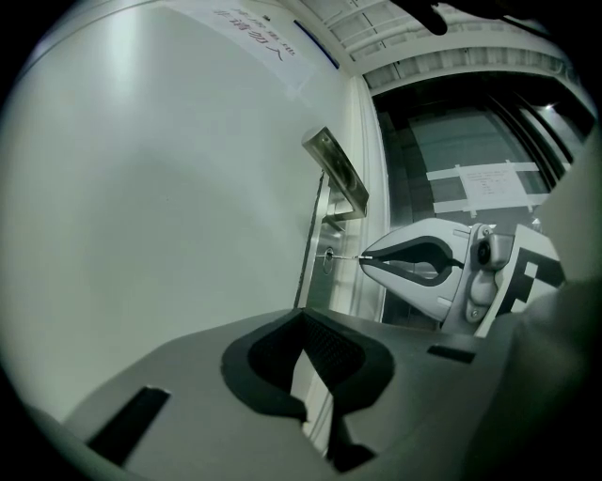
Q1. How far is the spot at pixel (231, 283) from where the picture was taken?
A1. 11 centimeters

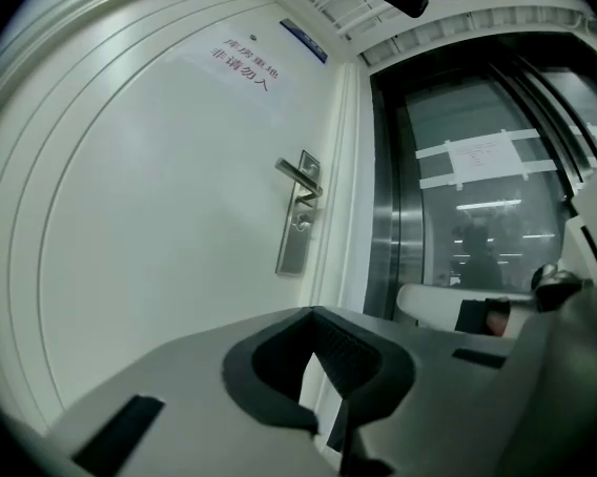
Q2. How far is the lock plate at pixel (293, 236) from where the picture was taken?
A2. 37 centimeters

